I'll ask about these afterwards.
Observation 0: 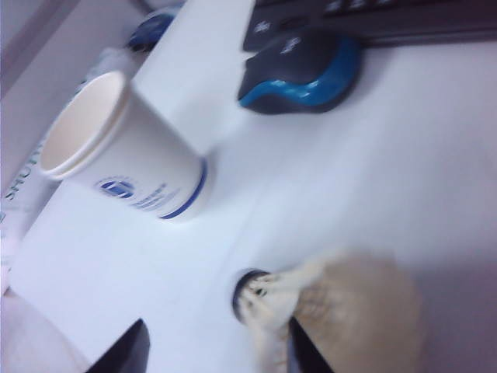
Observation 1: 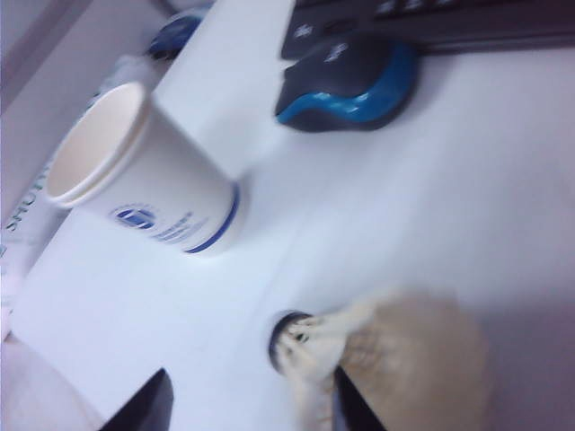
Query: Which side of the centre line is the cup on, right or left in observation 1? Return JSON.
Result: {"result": "left"}
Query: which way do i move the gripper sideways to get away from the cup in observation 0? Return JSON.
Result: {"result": "right"}
